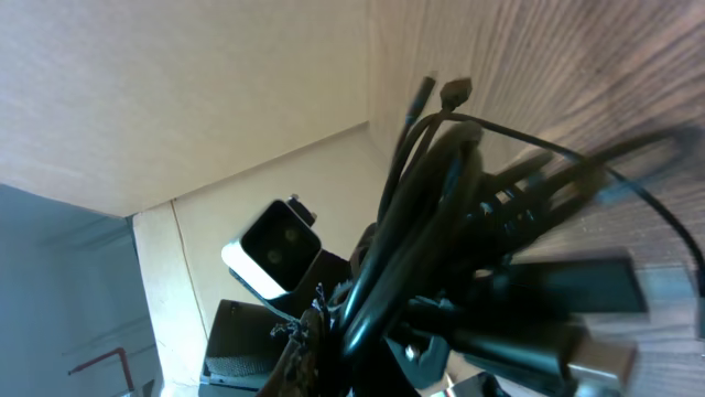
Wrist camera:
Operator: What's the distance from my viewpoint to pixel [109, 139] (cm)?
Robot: 69.8 cm
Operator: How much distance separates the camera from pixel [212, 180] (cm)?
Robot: 104.4 cm
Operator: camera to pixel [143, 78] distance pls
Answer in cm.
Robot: 58.9 cm
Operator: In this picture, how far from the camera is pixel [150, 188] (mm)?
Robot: 946 mm
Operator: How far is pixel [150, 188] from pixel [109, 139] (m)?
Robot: 0.270 m
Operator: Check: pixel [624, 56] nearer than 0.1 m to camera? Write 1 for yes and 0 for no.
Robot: 0
